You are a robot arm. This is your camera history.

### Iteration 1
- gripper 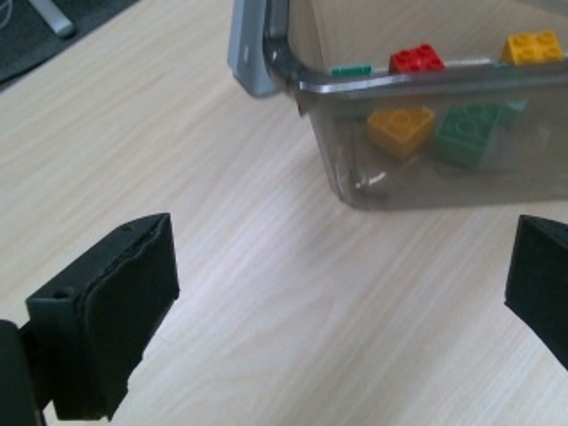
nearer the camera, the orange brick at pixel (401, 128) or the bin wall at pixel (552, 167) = The orange brick.
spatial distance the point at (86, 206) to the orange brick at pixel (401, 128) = 242mm.
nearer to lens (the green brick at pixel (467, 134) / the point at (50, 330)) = The point at (50, 330).
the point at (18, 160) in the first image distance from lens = 332mm.

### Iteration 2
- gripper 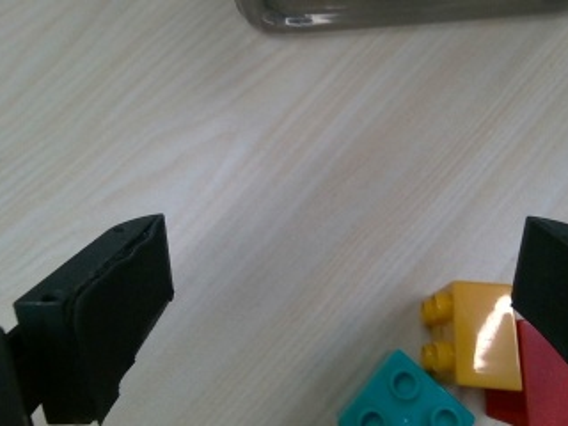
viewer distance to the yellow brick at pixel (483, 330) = 116mm.
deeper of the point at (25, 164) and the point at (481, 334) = The point at (25, 164).

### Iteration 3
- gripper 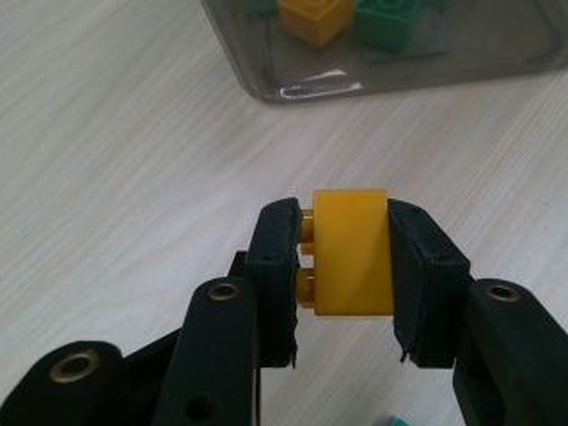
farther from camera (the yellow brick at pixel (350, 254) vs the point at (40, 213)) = The point at (40, 213).
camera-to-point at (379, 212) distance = 105mm.
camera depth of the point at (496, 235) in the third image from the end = 231mm.

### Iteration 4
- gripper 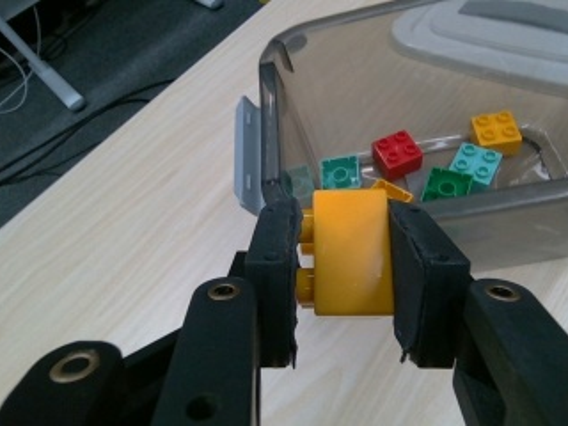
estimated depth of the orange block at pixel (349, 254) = 103mm.
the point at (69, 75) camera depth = 1715mm.
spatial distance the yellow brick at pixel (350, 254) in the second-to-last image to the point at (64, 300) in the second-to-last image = 157mm.
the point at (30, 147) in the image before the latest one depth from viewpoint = 236mm.
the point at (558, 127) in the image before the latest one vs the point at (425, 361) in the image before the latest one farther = The point at (558, 127) in the image before the latest one.
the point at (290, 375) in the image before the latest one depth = 163mm.
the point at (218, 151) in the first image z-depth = 298mm.
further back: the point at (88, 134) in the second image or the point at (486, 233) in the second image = The point at (88, 134) in the second image.
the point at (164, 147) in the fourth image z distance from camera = 420mm.
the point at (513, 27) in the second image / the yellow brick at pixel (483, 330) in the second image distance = 165mm.
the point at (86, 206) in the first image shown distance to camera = 296mm.
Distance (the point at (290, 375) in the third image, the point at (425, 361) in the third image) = 96mm.
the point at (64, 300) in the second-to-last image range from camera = 192mm.
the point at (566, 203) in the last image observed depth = 158mm.
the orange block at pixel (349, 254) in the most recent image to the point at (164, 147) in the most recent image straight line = 358mm.
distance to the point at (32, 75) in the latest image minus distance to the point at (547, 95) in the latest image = 1489mm.
